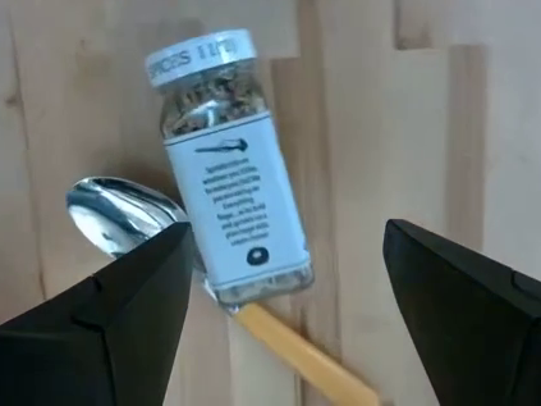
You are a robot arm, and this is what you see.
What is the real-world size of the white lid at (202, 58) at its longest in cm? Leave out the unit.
4.1

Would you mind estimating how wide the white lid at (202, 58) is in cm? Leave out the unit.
1.1

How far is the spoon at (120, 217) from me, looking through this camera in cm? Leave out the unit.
18.7

